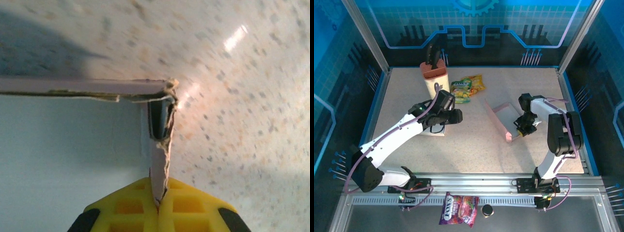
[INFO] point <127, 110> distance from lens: 4 inches
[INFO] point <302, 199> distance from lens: 6 inches
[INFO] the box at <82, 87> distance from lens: 2 inches
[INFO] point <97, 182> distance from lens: 4 inches
